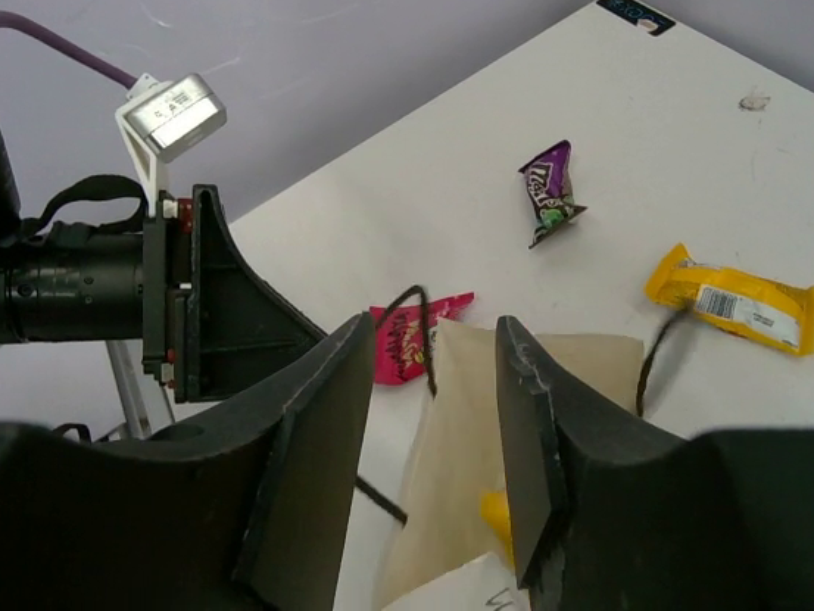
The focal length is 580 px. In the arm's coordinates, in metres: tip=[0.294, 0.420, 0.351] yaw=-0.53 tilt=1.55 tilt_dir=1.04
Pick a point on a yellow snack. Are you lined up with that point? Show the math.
Yellow snack: at (770, 312)
Spot straight below the gripper: (548, 569)
Offset right in the image ~ 0.188 m
Offset up in the image ~ 0.165 m
Image right, in the arm's axes = (cos(yaw), sin(yaw)) = (cos(-0.53), sin(-0.53)) = (0.863, -0.506)
Image up, in the arm's axes = (-sin(yaw), cos(yaw)) = (0.506, 0.863)
Move = offset right * image right + offset up * image up = 0.188 * (0.863, -0.506) + 0.165 * (0.506, 0.863) = (0.246, 0.047) m
New position = tip + move = (0.294, 0.420) + (0.246, 0.047) = (0.540, 0.467) m
Length of the move = sqrt(0.246**2 + 0.047**2) = 0.250 m
Lined up (within 0.02 m)? 0.250 >= 0.02, so no
